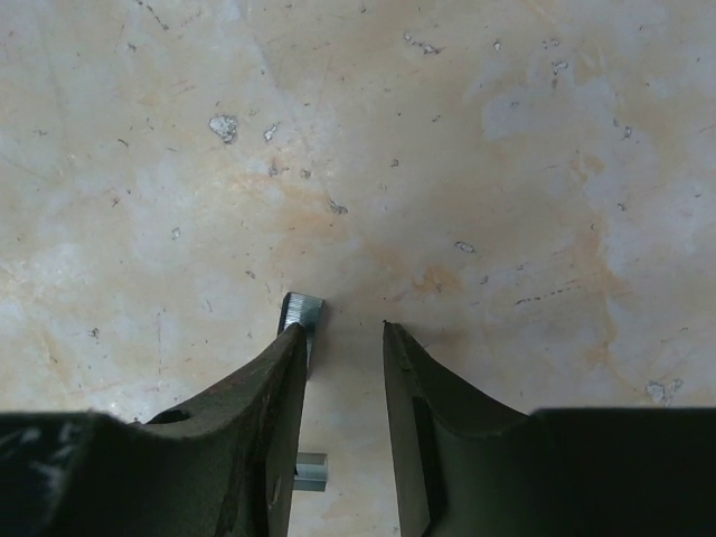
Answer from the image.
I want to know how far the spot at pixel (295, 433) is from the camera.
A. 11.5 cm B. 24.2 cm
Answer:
A
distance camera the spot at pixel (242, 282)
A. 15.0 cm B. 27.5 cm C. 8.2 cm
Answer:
A
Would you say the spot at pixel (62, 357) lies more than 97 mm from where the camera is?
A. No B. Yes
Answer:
B
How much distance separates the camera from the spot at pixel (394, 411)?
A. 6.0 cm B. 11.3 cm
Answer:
B
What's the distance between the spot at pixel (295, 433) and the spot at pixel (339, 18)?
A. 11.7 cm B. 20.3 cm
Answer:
A
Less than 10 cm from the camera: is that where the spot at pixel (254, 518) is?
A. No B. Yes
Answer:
B
